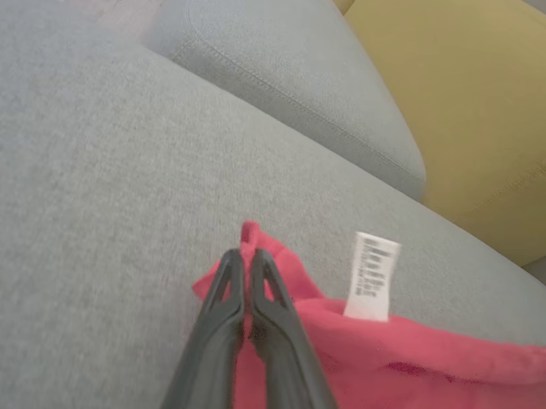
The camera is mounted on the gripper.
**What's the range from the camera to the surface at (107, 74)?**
around 21.5 cm

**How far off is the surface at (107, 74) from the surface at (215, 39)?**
around 28.5 cm

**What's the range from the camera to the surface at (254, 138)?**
around 27.3 cm

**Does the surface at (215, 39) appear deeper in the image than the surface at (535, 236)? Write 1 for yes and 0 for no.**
0

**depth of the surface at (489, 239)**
around 69.2 cm

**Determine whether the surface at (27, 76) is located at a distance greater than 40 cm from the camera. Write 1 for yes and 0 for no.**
0

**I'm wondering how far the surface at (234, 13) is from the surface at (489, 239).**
around 64.3 cm

